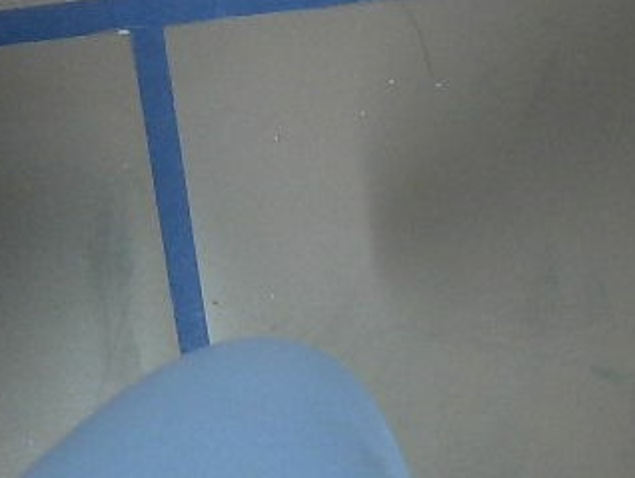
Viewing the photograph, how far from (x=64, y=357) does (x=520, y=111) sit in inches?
6.44

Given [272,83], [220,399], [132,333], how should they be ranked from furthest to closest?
[132,333] → [272,83] → [220,399]

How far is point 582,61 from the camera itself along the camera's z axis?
10.48 inches

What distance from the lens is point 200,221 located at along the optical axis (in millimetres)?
289

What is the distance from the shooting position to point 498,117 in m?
0.272

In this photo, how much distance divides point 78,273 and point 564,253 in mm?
151

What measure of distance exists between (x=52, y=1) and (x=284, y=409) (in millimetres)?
172

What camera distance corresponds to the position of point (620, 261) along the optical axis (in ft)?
0.910

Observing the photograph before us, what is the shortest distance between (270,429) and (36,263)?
0.174m

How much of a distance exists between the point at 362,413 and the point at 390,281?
100mm

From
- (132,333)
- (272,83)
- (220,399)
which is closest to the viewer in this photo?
(220,399)

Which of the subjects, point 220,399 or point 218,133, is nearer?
point 220,399

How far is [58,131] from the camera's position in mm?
288

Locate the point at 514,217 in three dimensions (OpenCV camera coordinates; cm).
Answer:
(5.9, -0.7, 27.8)

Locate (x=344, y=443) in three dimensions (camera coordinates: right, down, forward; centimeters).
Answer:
(0.5, 3.5, 15.7)

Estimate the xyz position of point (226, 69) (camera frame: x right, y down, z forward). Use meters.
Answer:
(-0.027, -0.050, 0.278)

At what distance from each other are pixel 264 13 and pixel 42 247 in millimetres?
101

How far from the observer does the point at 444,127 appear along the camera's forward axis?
10.81 inches

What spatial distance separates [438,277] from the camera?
11.21 inches

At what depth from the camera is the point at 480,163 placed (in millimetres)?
276

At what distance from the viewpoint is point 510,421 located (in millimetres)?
293

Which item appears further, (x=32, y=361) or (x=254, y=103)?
(x=32, y=361)

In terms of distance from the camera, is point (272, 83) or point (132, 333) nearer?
point (272, 83)
